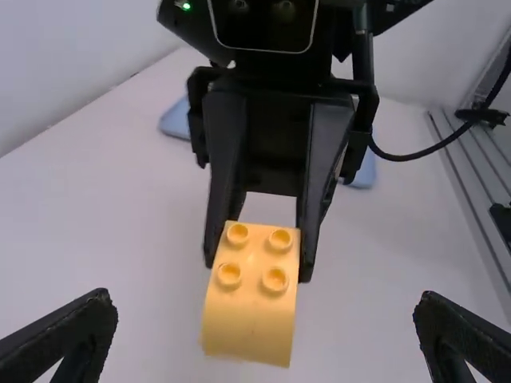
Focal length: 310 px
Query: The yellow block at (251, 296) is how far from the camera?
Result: 104 mm.
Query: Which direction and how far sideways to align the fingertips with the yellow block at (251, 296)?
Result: 4 mm to the left.
